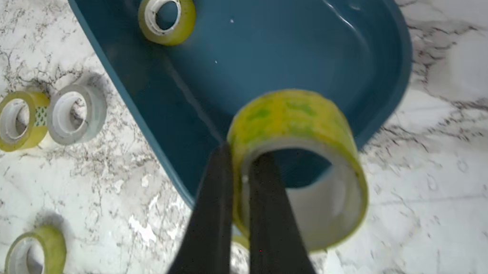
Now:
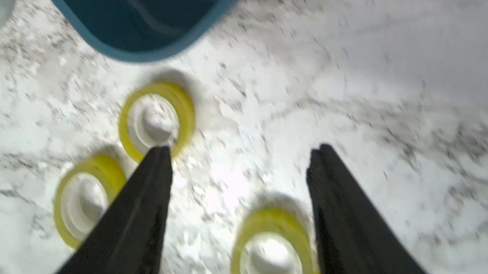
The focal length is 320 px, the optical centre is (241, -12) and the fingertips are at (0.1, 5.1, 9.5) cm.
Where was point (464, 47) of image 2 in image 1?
out of view
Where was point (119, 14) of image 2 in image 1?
[202, 149]
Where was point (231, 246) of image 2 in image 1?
out of view
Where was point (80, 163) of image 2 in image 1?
out of view
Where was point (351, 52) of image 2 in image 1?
[444, 221]
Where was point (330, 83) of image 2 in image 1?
[421, 254]
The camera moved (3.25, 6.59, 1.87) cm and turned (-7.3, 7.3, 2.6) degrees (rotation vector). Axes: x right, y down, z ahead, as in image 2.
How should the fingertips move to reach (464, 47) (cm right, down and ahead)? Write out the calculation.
Same point in image 1: out of view, so can't triangulate
Depth by eye ≈ 20.7 cm
Right of the camera ≈ 14.5 cm
Down from the camera ≈ 3.6 cm
From the fingertips = (right, down, depth) − fingertips = (14.5, 3.6, 20.7) − (0.1, 5.1, 9.5) = (14.4, -1.5, 11.2) cm
If I closed now, would that point be between the fingertips? no
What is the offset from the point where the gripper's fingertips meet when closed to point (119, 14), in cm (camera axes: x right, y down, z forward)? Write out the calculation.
Same point in image 1: (202, 149)
Lens distortion: small, but non-square pixels can throw off triangulation
Depth by eye ≈ 23.0 cm
Right of the camera = (x − centre x) × depth ÷ focal length = (119 − 241) × 23.0 ÷ 320 = -8.8 cm
Down from the camera = (y − centre y) × depth ÷ focal length = (14 − (-12)) × 23.0 ÷ 320 = 1.9 cm
From the fingertips = (right, down, depth) − fingertips = (-8.8, 1.9, 23.0) − (0.1, 5.1, 9.5) = (-8.9, -3.2, 13.5) cm
If I closed now, would that point be between the fingertips? no
